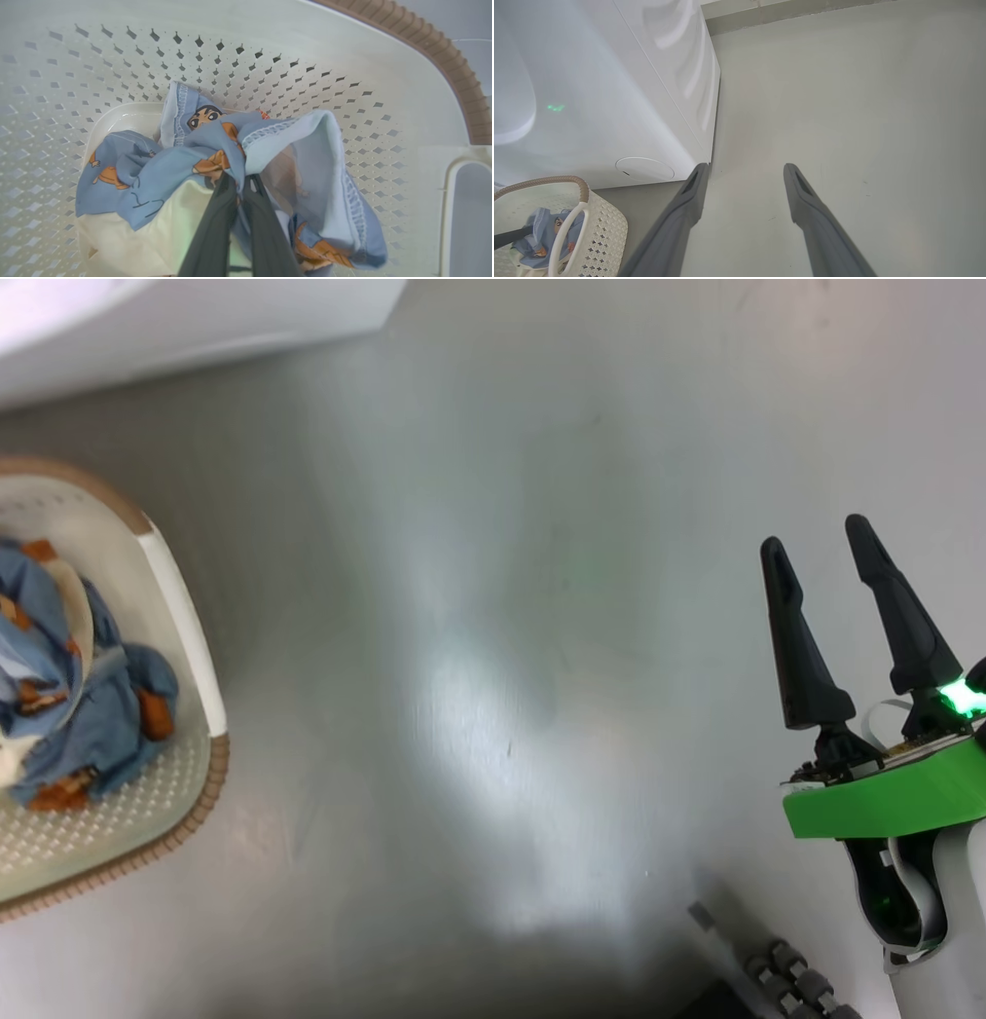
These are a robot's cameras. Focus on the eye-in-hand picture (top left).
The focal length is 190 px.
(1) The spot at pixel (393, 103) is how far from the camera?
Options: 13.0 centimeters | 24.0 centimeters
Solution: 13.0 centimeters
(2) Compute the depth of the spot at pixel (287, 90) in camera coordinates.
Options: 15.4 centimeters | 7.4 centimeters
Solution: 15.4 centimeters
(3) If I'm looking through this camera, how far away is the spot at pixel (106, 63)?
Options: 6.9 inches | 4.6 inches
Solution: 4.6 inches
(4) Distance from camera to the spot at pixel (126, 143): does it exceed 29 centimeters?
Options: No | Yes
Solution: No
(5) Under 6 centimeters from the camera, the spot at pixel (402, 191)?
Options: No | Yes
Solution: No
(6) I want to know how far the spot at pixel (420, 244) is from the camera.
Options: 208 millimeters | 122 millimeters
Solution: 122 millimeters
